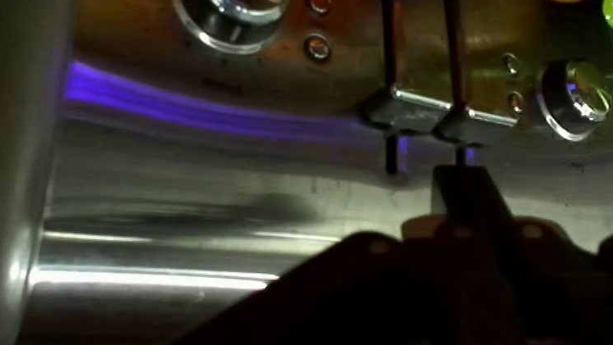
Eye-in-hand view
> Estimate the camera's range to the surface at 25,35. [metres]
around 0.183 m
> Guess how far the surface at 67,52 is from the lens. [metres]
around 0.177 m
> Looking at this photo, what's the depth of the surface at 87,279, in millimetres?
around 181 mm
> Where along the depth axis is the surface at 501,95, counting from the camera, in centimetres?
around 24.9 cm
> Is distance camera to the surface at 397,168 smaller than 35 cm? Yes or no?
yes
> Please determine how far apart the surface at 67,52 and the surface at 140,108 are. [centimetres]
around 2.5 cm
